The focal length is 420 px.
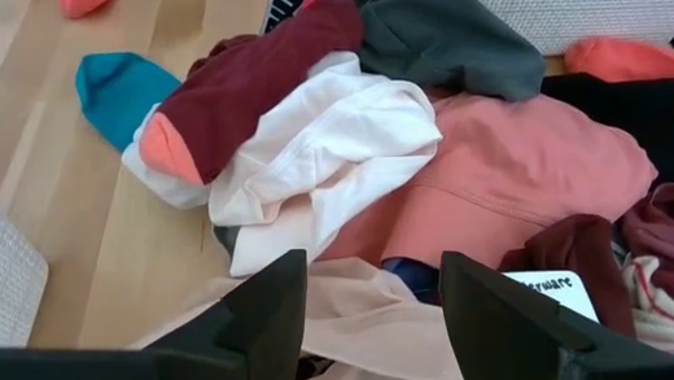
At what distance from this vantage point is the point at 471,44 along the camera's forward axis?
25.2 cm

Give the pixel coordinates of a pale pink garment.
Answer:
(390, 330)

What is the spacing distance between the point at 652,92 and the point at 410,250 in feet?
0.801

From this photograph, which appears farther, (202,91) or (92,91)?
(92,91)

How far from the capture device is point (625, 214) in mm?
250

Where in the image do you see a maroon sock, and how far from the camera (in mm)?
[261, 83], 230 mm

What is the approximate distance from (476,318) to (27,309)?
288 millimetres

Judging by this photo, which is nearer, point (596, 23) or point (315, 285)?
point (315, 285)

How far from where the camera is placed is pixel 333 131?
209 millimetres

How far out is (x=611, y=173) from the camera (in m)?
0.250

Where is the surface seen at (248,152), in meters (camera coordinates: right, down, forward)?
(-0.048, -0.020, 0.223)

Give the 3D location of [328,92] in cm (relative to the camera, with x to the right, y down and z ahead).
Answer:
(-0.5, -5.0, 22.0)

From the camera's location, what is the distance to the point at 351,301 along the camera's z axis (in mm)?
200

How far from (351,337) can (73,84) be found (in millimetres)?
349

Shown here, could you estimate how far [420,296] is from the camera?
0.699 ft

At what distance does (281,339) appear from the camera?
0.253 ft

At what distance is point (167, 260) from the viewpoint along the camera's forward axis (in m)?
0.288

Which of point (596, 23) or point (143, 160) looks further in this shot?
point (596, 23)

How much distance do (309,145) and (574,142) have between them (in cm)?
16.2

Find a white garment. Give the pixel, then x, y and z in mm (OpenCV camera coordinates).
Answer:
(332,148), at (-2, -20, 209)
